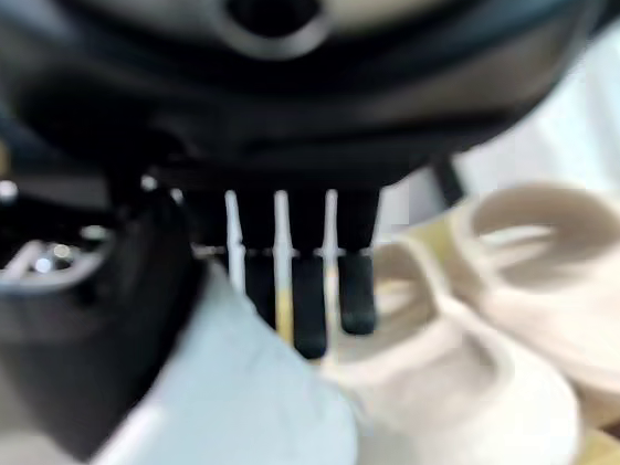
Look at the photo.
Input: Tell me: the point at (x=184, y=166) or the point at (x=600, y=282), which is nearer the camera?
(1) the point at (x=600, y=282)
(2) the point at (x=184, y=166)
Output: 2
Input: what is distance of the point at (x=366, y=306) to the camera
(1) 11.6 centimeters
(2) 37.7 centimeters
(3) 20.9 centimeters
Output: 1
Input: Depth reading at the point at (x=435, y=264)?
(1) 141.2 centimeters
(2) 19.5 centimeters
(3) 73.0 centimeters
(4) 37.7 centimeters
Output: 2
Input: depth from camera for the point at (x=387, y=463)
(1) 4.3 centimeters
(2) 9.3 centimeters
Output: 2
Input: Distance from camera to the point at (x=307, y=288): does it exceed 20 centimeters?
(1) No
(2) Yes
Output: 1
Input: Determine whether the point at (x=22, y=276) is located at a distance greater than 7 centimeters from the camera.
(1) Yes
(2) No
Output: 2
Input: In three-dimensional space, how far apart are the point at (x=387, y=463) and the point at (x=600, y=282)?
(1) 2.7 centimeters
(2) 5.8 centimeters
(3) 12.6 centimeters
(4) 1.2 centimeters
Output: 3
